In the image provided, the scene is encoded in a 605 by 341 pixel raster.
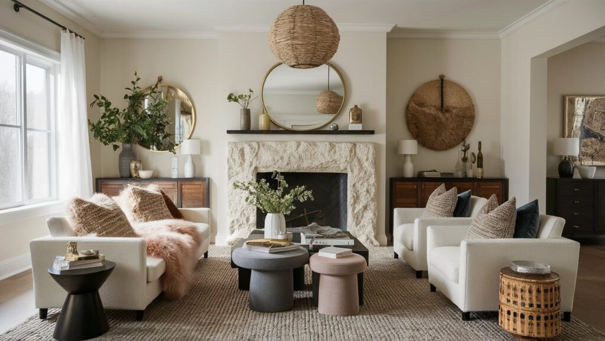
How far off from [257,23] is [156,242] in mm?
3278

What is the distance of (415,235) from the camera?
403cm

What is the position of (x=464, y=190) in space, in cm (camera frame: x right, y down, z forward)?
(207, 25, 575)

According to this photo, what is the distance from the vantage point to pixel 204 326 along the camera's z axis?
2.89 metres

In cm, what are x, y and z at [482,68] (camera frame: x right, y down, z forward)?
(245, -138, 614)

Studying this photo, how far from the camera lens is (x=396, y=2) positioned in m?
4.82

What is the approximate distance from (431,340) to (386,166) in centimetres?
352

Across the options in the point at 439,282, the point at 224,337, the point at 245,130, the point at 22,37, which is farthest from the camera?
the point at 245,130

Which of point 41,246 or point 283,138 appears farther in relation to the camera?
point 283,138

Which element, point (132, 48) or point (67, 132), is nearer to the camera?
point (67, 132)

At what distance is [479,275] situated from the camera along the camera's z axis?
2.89 meters

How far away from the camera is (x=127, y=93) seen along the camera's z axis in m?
6.07

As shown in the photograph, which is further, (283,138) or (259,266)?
(283,138)

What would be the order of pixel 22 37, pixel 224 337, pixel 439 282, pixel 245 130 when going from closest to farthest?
pixel 224 337
pixel 439 282
pixel 22 37
pixel 245 130

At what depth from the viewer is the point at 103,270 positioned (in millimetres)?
2643

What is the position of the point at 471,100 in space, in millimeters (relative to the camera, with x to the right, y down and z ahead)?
(2287, -949, 6121)

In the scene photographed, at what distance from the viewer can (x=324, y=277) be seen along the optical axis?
10.2 ft

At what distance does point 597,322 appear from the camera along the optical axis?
3025 mm

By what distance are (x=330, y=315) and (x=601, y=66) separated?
5.47 meters

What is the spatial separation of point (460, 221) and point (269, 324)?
6.16 ft

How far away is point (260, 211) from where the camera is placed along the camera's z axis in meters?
5.85

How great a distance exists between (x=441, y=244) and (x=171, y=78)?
13.9 feet

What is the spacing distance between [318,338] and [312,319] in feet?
1.00
